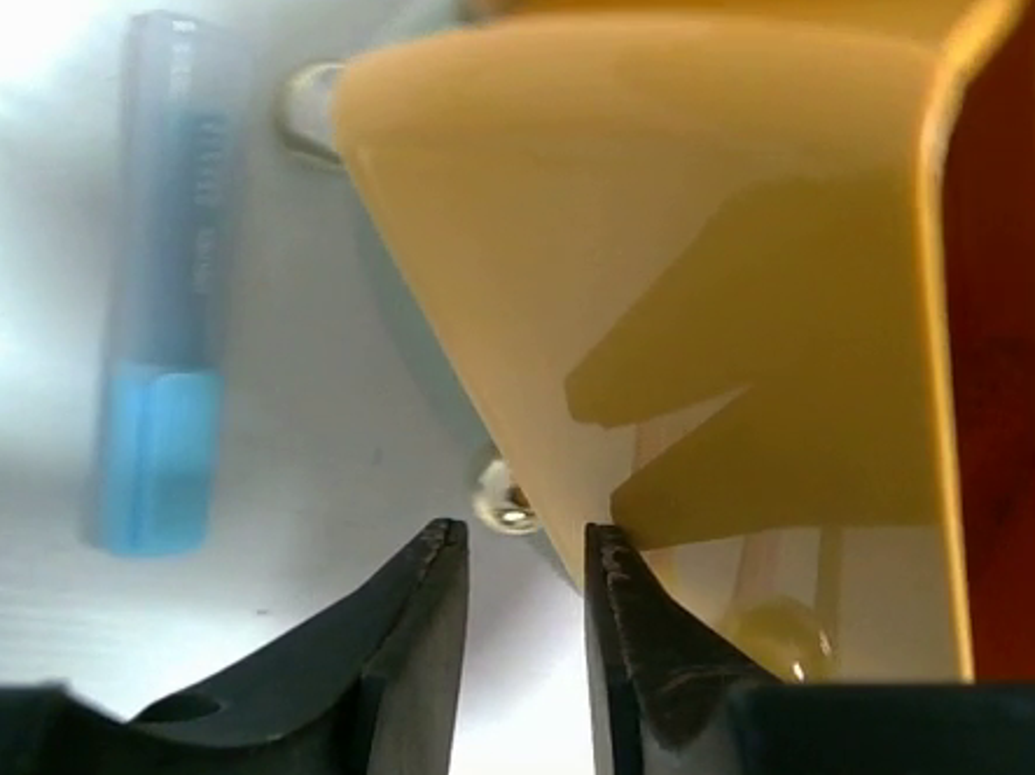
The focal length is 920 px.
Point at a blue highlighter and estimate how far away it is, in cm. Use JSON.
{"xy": [188, 64], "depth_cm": 19.0}
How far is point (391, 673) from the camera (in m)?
0.09
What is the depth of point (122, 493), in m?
0.20
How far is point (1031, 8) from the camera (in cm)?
8.0
